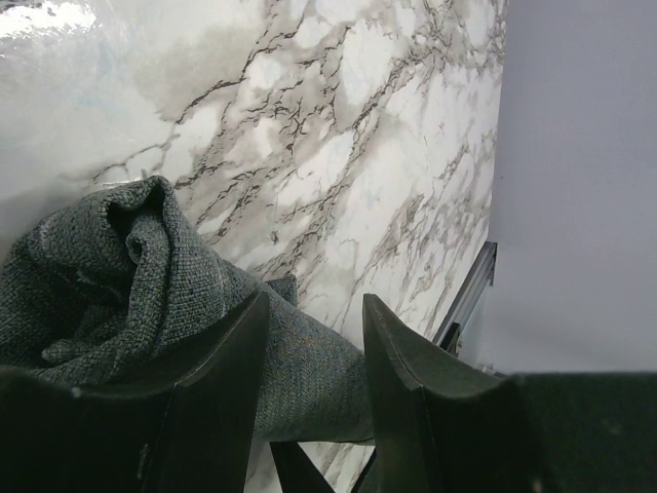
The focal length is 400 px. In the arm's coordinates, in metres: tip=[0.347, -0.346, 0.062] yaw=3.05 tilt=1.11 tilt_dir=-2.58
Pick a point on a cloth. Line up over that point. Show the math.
Cloth: pixel (115, 279)
Spot straight below the gripper: (228, 279)
Offset right in the image ≈ -0.057 m
Offset up in the image ≈ 0.023 m
Image right, in the arm's axes = (cos(yaw), sin(yaw)) = (cos(3.05), sin(3.05)) = (-0.996, 0.091)
Image up, in the arm's axes = (-sin(yaw), cos(yaw)) = (-0.091, -0.996)
Move = offset right × image right + offset up × image up = -0.057 × (-0.996, 0.091) + 0.023 × (-0.091, -0.996) = (0.055, -0.028) m
Goal = tip + move = (0.347, -0.346) + (0.055, -0.028) = (0.402, -0.374) m
Length of the move = √(0.055² + (-0.028)²) = 0.062 m
Lined up already (within 0.02 m)? 0.062 ≥ 0.02, so no
